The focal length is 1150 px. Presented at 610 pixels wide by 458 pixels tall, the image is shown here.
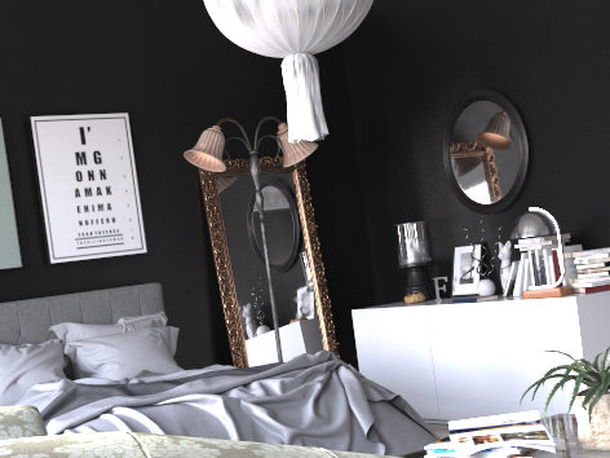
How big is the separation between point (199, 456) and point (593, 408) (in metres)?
2.46

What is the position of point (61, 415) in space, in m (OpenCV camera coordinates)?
(-1.26, 0.97, 5.92)

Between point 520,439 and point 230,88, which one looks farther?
point 230,88

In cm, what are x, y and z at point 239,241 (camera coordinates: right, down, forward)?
(-51, 10, 907)

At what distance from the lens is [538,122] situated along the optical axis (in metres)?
8.09

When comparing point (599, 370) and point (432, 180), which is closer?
point (599, 370)

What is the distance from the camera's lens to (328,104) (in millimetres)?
9762

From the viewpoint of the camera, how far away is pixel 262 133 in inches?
369

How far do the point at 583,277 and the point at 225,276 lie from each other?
288 cm

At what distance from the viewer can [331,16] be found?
496cm

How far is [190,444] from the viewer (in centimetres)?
164

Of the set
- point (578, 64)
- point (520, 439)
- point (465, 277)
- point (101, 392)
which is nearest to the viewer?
point (520, 439)

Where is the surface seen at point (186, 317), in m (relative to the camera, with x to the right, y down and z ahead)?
(-0.91, 0.68, 8.84)

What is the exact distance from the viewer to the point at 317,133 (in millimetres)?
5104

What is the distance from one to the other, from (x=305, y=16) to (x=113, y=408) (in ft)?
7.50

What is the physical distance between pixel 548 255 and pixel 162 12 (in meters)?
3.55

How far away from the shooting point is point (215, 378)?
6.39m

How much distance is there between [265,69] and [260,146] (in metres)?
0.64

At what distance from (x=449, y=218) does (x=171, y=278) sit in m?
2.21

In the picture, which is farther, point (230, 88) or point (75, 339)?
point (230, 88)

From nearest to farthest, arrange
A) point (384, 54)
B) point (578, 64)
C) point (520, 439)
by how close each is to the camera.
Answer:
point (520, 439) → point (578, 64) → point (384, 54)

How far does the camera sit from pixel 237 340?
8864mm

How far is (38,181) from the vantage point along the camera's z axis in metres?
8.24
